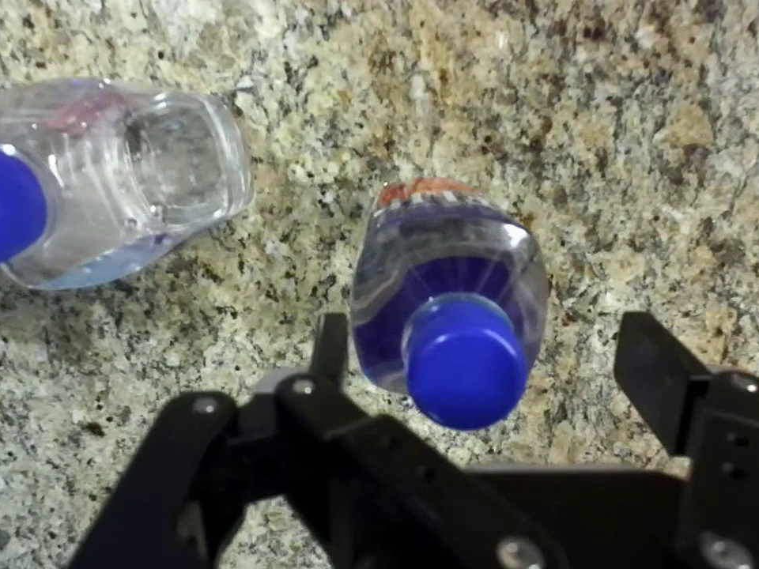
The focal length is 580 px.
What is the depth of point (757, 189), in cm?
30.2
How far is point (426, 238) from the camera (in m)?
0.17
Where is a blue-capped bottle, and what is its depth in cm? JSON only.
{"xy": [463, 371], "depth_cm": 14.0}
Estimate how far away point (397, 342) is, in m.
0.17
